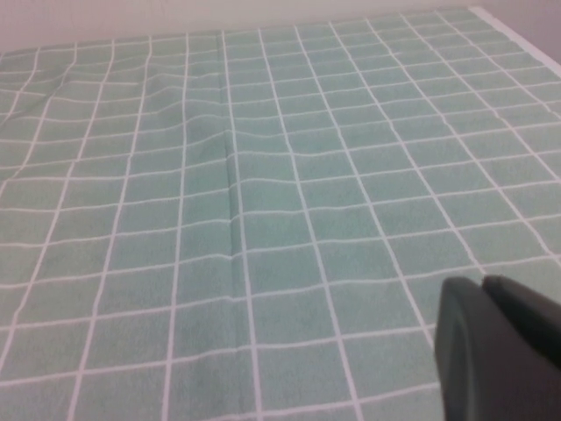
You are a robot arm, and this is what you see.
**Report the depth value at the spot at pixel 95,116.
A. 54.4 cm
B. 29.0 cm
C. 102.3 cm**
A. 54.4 cm

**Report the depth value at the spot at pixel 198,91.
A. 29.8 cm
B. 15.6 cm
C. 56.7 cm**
C. 56.7 cm

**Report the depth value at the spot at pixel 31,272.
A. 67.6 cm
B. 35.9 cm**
B. 35.9 cm

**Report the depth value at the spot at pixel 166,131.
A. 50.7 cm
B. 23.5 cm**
A. 50.7 cm

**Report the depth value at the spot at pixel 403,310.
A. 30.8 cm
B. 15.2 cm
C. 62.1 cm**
A. 30.8 cm

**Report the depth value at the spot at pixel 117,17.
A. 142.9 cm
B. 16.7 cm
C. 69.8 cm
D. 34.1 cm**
C. 69.8 cm

